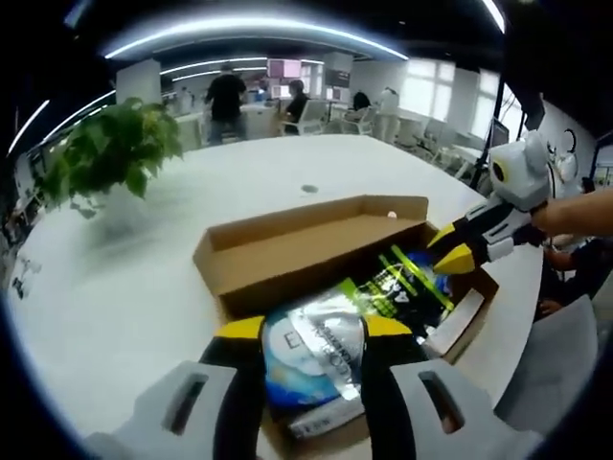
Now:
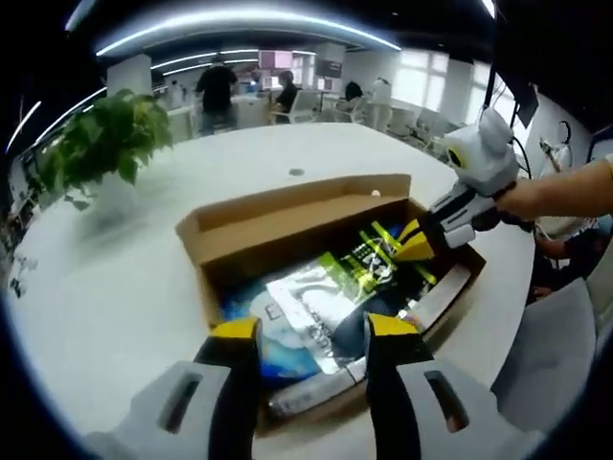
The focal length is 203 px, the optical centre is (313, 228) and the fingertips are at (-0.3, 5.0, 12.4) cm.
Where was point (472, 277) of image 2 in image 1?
[485, 302]
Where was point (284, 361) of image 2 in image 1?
[304, 388]
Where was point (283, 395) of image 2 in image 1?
[303, 419]
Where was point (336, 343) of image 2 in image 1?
[355, 369]
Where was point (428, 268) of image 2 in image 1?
[446, 295]
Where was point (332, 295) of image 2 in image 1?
[352, 322]
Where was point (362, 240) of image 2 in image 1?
[382, 265]
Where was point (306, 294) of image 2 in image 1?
[326, 322]
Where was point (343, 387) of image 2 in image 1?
[360, 410]
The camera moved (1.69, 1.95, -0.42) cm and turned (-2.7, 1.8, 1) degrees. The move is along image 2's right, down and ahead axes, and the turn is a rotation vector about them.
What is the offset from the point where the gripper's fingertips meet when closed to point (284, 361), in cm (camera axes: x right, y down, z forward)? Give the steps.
In image 1: (304, 388)
Lens distortion: too large to triangulate
Estimated depth ≈ 15.9 cm
Right of the camera ≈ -2.7 cm
Down from the camera ≈ 12.5 cm
From the fingertips = (right, down, depth) − fingertips = (-2.7, 12.5, 15.9) − (-0.3, 5.0, 12.4) = (-2.4, 7.5, 3.5) cm
If I closed now, would that point be between the fingertips? no
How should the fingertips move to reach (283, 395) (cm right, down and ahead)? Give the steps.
In image 1: (303, 419)
Lens distortion: too large to triangulate
Estimated depth ≈ 12.9 cm
Right of the camera ≈ -2.6 cm
Down from the camera ≈ 14.3 cm
From the fingertips = (right, down, depth) − fingertips = (-2.6, 14.3, 12.9) − (-0.3, 5.0, 12.4) = (-2.3, 9.3, 0.5) cm
If I closed now, would that point be between the fingertips? no
